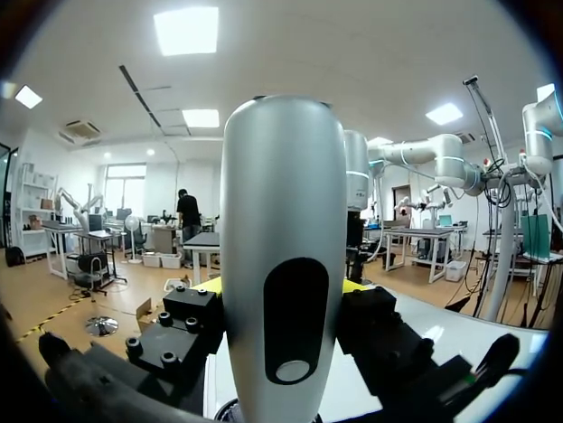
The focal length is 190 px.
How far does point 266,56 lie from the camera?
1484mm

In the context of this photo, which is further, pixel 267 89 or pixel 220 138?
pixel 220 138

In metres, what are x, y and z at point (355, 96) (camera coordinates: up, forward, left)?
(1.573, 2.130, -1.015)

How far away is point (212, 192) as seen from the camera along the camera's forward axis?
4775mm

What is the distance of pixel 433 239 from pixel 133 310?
15.681 ft

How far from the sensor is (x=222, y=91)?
6.819 feet

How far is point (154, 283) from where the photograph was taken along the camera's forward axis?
2176mm

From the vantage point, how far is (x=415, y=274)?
2.584 meters

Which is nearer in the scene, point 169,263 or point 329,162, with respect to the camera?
point 329,162

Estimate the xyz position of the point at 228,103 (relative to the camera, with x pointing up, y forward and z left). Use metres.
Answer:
(1.565, 2.383, 0.777)

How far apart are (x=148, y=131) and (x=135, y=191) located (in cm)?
230.8

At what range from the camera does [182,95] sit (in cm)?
198.9

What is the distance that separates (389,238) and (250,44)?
357.2cm

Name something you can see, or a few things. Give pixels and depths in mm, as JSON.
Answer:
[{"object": "probe", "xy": [284, 222], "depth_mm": 69}]

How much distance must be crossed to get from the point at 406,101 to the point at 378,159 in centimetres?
226.8

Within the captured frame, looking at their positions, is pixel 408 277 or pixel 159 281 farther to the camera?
pixel 408 277

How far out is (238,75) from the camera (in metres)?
1.779

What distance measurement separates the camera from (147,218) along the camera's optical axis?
4170 millimetres
